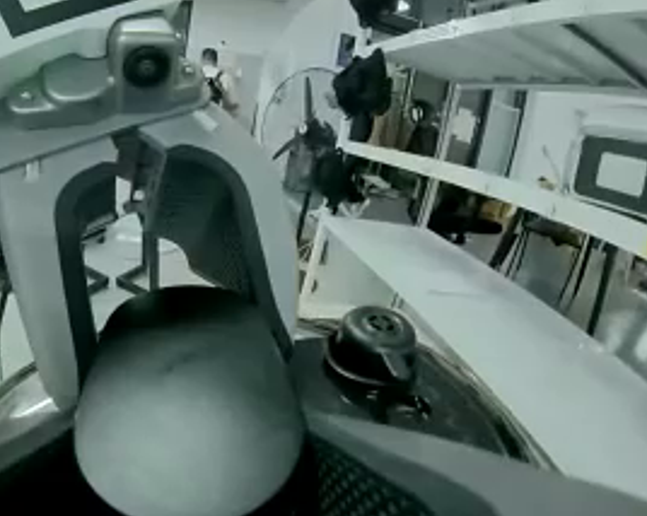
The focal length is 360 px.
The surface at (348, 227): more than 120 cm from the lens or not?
yes
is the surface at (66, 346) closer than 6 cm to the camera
no
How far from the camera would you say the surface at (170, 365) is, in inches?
3.6 in
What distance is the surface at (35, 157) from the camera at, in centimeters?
9.9 cm
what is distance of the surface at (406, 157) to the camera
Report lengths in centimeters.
127.5 cm
